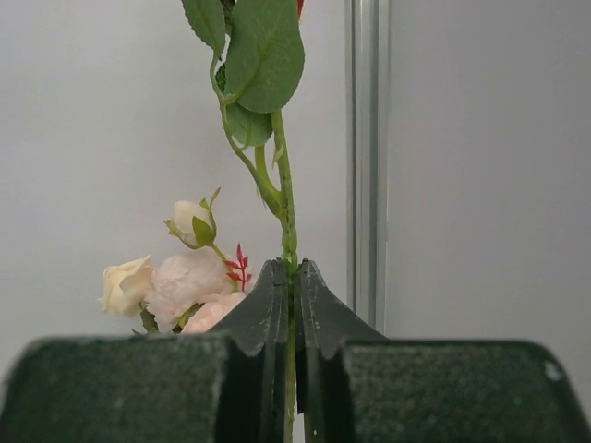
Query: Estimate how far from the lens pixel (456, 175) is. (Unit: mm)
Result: Approx. 269mm
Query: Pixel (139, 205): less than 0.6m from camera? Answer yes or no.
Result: Yes
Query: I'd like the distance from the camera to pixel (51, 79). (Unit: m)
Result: Approx. 0.277m
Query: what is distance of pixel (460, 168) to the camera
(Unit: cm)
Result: Approx. 26.5cm
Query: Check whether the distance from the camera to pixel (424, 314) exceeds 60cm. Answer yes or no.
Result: No
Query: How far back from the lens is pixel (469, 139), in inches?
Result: Approx. 10.1in
